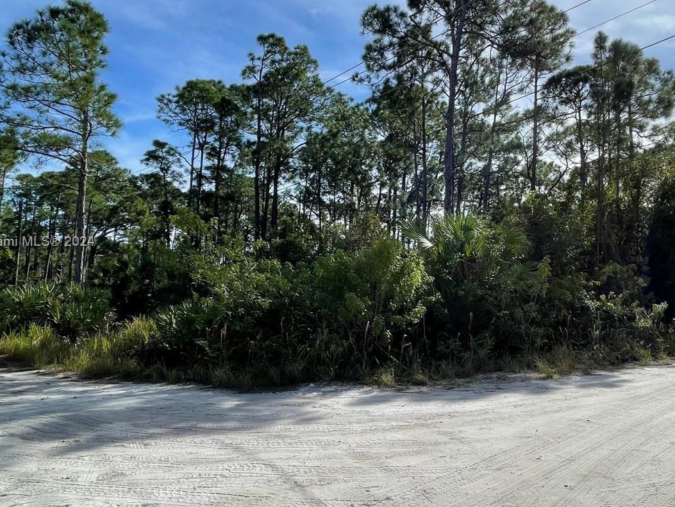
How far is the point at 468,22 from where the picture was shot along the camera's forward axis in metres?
16.9

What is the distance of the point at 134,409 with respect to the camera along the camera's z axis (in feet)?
20.0

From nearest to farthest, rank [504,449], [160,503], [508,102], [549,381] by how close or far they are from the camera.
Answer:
[160,503], [504,449], [549,381], [508,102]

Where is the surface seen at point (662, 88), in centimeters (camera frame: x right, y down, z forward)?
(1356, -692, 1853)

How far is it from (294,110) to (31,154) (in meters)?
13.6

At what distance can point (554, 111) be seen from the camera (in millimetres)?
19913

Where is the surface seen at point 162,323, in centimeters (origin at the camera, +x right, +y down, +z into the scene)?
(-306, 124, 923)

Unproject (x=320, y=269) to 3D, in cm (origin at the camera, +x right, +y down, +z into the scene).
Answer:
(-27, 28, 890)

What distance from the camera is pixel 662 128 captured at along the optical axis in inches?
735

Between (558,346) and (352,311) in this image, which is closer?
(352,311)

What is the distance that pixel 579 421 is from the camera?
5091 mm

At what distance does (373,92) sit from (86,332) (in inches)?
541

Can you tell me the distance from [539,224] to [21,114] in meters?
16.8

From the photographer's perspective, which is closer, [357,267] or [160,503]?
[160,503]

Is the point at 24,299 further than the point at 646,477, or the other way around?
the point at 24,299

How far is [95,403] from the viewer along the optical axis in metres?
6.46

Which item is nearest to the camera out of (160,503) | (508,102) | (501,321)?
(160,503)

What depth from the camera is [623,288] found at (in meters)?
12.3

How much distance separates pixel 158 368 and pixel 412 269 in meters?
4.49

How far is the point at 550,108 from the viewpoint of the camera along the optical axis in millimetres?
19841

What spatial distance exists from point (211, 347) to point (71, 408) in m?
2.56

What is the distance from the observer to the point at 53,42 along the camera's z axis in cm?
1690

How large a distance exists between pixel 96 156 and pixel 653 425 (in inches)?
753
